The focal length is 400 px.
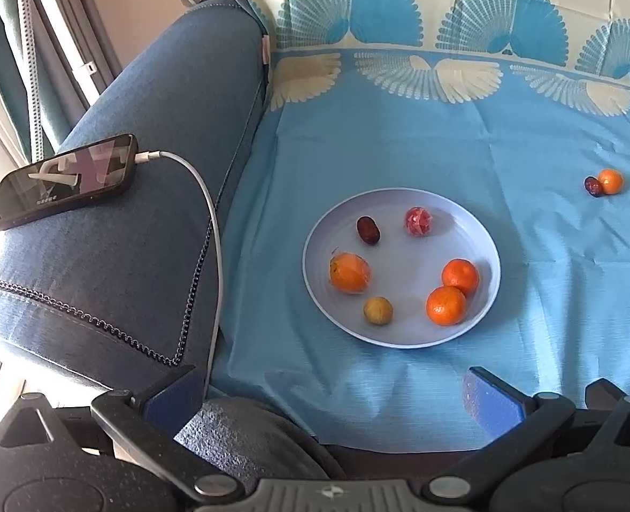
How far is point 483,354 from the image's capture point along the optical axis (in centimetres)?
33.9

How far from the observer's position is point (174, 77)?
1.442 feet

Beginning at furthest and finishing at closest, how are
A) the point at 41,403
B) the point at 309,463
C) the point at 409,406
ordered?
the point at 409,406 > the point at 309,463 > the point at 41,403

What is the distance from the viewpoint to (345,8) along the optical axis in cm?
61.1

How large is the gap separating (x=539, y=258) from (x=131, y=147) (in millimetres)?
431

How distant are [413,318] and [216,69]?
1.345ft

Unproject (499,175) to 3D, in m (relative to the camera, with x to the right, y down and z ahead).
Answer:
(0.245, -0.110, 0.484)

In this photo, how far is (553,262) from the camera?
15.09 inches

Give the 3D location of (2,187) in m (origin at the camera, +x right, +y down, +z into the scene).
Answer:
(-0.316, -0.073, 0.306)

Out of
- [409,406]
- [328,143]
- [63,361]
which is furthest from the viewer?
[328,143]

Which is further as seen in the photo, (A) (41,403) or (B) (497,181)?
(B) (497,181)

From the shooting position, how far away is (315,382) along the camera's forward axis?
33.9 cm

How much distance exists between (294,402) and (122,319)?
6.23 inches

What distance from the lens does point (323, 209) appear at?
1.535 ft

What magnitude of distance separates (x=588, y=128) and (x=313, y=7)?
516 mm

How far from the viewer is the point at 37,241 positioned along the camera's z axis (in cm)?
27.1

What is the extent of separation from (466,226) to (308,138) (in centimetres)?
26.3

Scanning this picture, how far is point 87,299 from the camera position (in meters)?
0.257

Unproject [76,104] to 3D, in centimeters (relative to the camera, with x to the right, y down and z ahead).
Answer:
(-56.8, -36.2, 77.1)

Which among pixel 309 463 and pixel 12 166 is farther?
pixel 12 166

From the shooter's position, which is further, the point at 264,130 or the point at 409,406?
the point at 264,130

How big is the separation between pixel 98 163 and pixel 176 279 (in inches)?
5.07

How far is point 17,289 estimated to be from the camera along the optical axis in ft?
0.799
